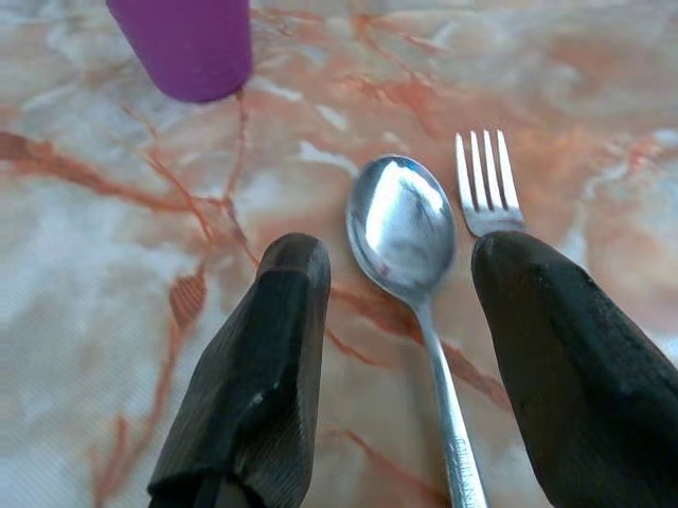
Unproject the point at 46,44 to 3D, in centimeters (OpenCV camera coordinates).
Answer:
(-18.6, -12.9, 26.9)

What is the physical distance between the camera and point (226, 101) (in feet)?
0.755

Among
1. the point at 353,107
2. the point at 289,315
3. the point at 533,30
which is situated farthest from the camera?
the point at 533,30

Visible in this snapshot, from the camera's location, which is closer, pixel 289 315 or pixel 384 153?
pixel 289 315

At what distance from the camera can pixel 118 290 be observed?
164 mm

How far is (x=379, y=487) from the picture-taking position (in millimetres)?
124

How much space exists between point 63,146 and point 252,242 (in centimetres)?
12.1

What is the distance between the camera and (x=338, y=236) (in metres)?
0.176

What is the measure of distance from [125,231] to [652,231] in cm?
22.1

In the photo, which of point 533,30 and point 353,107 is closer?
point 353,107

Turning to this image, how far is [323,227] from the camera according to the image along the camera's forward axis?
0.179m

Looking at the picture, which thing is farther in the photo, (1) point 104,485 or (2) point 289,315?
(1) point 104,485

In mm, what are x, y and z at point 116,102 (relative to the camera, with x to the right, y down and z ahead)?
(-123, -81, 233)

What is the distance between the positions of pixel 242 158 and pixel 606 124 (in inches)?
7.22

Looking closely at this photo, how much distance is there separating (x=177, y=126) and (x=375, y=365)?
0.160 metres

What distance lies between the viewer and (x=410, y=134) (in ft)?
0.690

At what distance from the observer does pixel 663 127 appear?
211 mm

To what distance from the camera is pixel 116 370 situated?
5.74 inches

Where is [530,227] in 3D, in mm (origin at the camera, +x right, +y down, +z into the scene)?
(80, -9, 176)

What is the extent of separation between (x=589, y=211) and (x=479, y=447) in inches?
4.46

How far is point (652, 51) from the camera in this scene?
248mm

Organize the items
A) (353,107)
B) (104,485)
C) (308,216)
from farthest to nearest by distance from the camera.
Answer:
(353,107), (308,216), (104,485)

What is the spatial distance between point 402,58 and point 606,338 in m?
0.227
